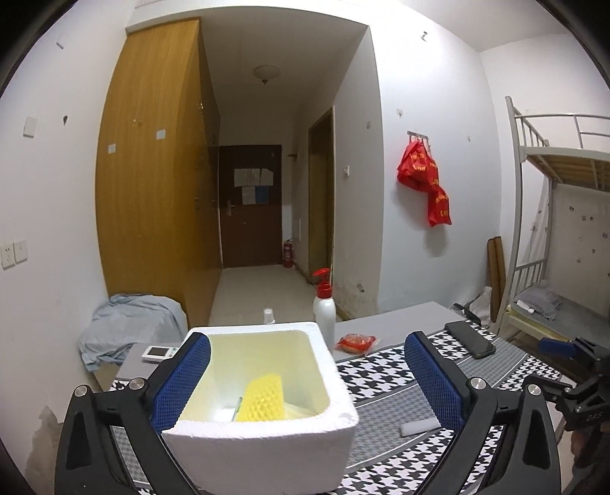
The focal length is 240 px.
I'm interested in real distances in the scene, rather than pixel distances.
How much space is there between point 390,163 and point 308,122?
1.89 meters

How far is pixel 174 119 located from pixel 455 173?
202.1 centimetres

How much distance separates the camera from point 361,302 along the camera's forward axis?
1.78 meters

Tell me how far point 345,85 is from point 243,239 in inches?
112.40

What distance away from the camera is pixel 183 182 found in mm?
1357

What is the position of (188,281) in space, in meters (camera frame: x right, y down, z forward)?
(-0.811, 0.114, 1.474)

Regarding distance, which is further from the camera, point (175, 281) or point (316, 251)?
point (316, 251)

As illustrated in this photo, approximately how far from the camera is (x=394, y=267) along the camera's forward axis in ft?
5.01

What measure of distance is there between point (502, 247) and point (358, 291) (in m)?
1.67

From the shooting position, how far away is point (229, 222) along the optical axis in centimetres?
366.9

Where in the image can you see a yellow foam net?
[263,399]

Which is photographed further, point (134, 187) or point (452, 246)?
point (452, 246)

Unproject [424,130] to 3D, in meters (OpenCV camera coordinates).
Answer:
(0.852, -0.975, 1.339)

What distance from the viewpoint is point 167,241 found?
1.20 m

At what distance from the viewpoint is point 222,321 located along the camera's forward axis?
6.863 ft

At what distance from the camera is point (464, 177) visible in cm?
153.5

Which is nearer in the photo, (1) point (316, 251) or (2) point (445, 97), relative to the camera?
(2) point (445, 97)

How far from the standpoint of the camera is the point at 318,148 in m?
2.62
